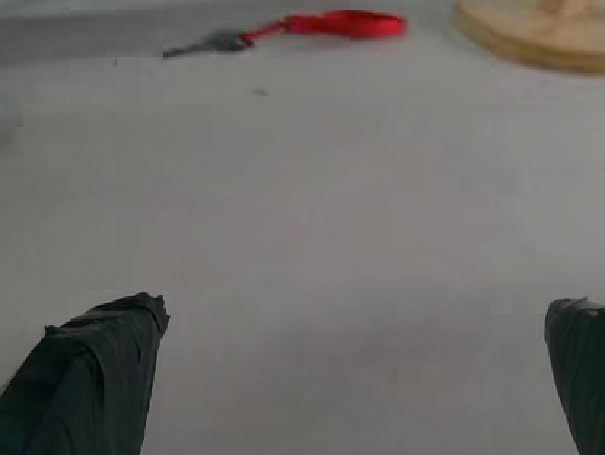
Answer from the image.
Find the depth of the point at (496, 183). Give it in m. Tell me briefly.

Roughly 0.239 m.

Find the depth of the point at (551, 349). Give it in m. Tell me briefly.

Roughly 0.099 m.

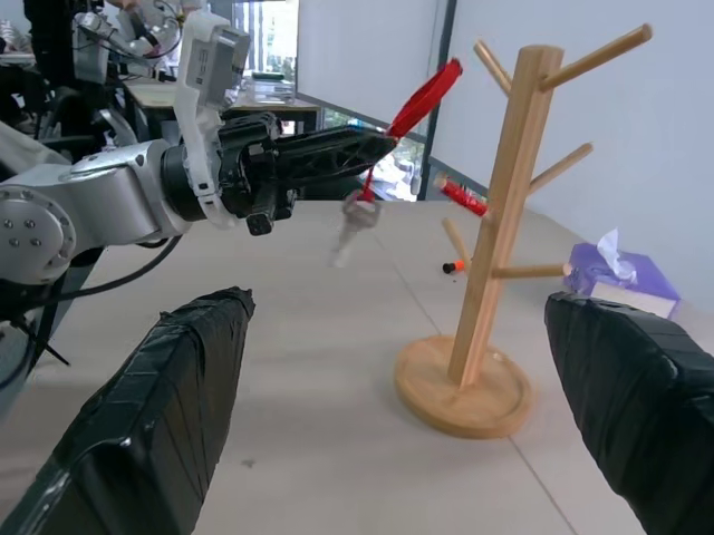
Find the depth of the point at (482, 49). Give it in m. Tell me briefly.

Roughly 0.324 m.

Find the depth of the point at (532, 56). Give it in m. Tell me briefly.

Roughly 0.279 m.

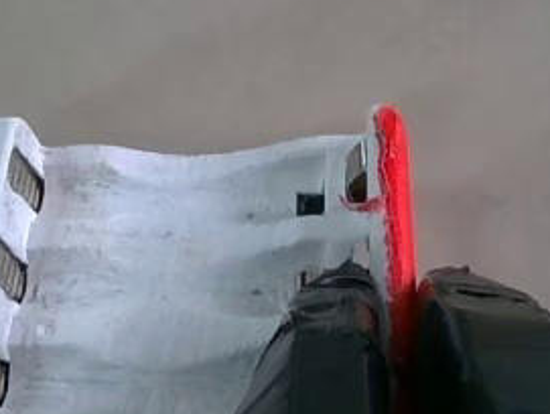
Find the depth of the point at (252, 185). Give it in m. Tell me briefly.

Roughly 0.130 m.

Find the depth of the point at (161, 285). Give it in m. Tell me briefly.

Roughly 0.124 m.

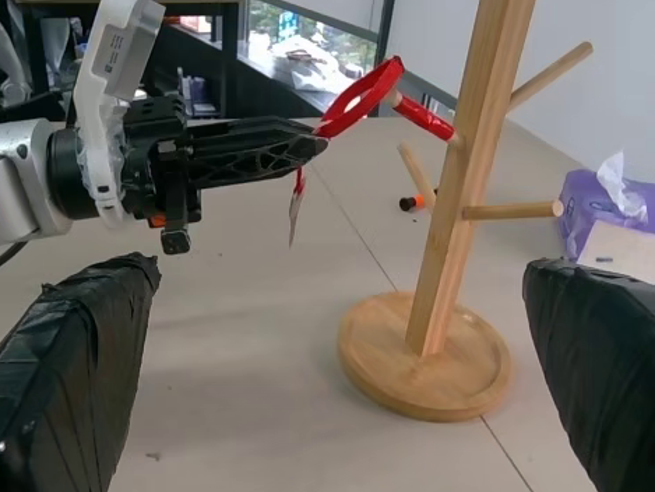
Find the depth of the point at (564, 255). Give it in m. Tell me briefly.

Roughly 0.570 m.

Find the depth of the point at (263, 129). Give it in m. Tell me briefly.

Roughly 0.277 m.

